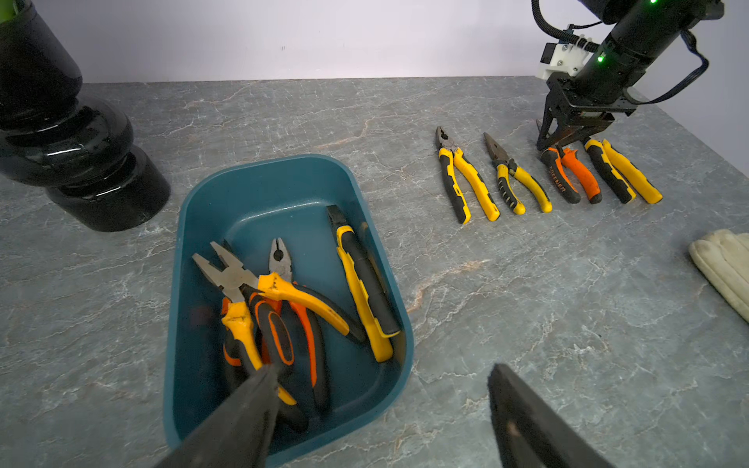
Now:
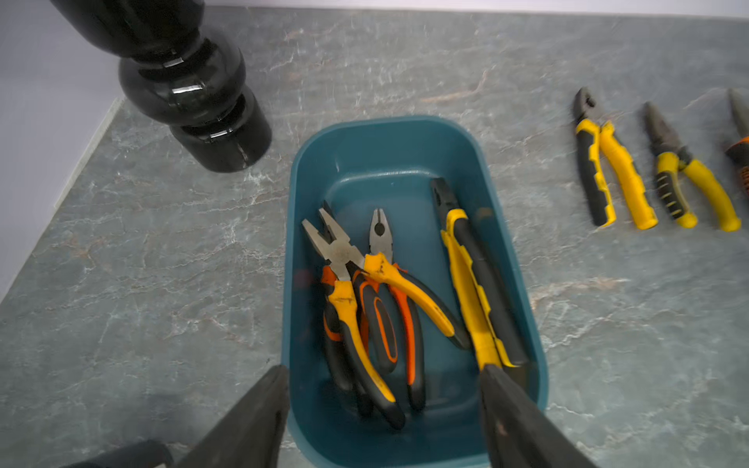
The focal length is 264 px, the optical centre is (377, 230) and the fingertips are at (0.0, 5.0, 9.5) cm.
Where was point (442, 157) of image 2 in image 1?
[329, 187]
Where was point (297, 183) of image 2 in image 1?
[186, 223]
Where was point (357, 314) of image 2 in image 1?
[253, 333]
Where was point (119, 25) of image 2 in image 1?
out of view
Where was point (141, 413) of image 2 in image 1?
out of view
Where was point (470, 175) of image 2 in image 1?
[349, 196]
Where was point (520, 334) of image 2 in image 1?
[392, 309]
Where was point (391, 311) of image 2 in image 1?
[289, 323]
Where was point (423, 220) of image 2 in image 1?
[323, 243]
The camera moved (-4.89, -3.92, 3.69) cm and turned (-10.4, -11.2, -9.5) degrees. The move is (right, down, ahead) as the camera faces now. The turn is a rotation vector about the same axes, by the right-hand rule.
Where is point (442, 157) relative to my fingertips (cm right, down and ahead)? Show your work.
Same point in image 1: (329, 187)
Lens distortion: small
With the camera's turn undone = (329, 187) rotated by (10.4, 11.2, 9.5) degrees = (392, 133)
Shift in x = 392 − 442 = -50 px
Pixels from centre = 392 − 377 = 15 px
Depth = (focal length × move right − pixels from centre × move ahead) / shift = (264 × (-4.89) − 15 × 3.69) / (-50) = (-1290.96 − 55.35) / (-50) = -1346.31 / (-50) = 26.9 cm
Right of the camera ≈ 6.6 cm
Down from the camera ≈ -7.0 cm
From the fingertips = (right, down, depth) − fingertips = (6.6, -7.0, 26.9) − (0.0, 5.0, 9.5) = (6.6, -12.0, 17.4) cm
Between the fingers? no
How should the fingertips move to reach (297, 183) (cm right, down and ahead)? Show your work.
Same point in image 1: (186, 223)
Lens distortion: small
With the camera's turn undone = (186, 223) rotated by (10.4, 11.2, 9.5) degrees = (258, 153)
Shift in x = 258 − 297 = -39 px
Pixels from centre = 258 − 377 = -119 px
Depth = (focal length × move right − pixels from centre × move ahead) / shift = (264 × (-4.89) − (-119) × 3.69) / (-39) = (-1290.96 − (-439.11)) / (-39) = -851.85 / (-39) = 21.8 cm
Right of the camera ≈ -6.7 cm
Down from the camera ≈ -3.7 cm
From the fingertips = (right, down, depth) − fingertips = (-6.7, -3.7, 21.8) − (0.0, 5.0, 9.5) = (-6.7, -8.7, 12.3) cm
Between the fingers? no
